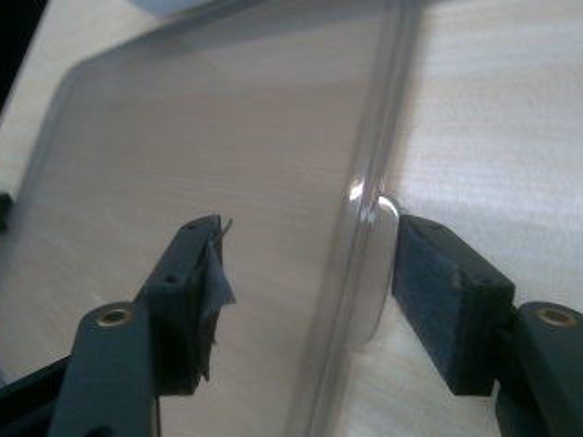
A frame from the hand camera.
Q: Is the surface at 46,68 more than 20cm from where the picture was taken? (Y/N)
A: Y.
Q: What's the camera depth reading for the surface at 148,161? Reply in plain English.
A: 23.6cm.
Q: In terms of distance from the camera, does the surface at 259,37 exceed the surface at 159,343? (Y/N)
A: Y.
